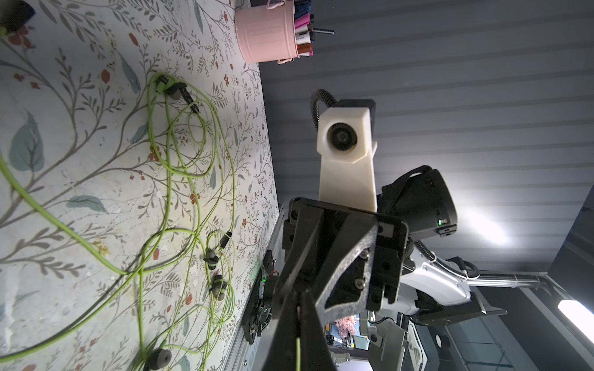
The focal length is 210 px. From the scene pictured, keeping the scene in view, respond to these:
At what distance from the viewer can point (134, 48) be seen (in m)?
0.190

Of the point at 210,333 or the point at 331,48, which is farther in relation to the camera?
the point at 331,48

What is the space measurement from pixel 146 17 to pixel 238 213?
0.935ft

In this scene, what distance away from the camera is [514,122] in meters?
0.567

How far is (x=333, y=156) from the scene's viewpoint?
147 mm

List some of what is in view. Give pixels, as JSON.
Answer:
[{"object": "thin earphone cable", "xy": [297, 348]}]

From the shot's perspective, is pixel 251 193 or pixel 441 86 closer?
pixel 251 193

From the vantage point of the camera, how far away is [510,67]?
1.714ft

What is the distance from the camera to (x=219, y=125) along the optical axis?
33.5 cm

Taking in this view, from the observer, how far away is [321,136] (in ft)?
0.468

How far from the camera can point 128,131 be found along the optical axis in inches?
7.13

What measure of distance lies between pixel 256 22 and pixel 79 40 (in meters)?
0.324

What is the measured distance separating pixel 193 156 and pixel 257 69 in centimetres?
35.8

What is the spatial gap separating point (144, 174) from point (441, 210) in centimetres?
27.7

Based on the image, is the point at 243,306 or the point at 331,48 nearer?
the point at 243,306

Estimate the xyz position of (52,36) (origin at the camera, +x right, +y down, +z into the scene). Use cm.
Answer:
(-15.6, -8.9, 13.2)

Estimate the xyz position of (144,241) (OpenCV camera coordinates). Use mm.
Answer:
(-142, 49, 194)

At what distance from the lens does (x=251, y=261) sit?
0.454m
